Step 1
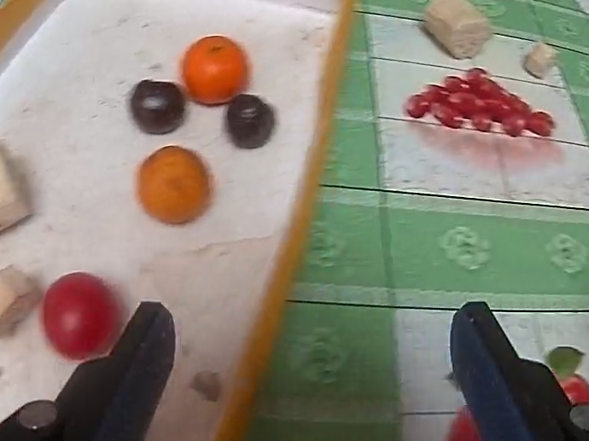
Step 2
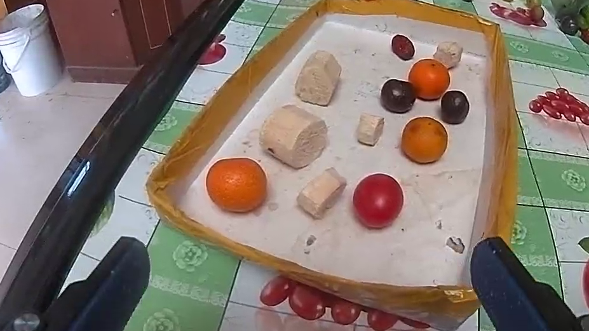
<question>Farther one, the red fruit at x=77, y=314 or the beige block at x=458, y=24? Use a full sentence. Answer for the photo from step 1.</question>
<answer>Seen from the camera, of the red fruit at x=77, y=314 and the beige block at x=458, y=24 the further one is the beige block.</answer>
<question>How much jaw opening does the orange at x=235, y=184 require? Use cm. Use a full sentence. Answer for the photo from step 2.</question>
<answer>The width of the orange at x=235, y=184 is 3.6 cm.</answer>
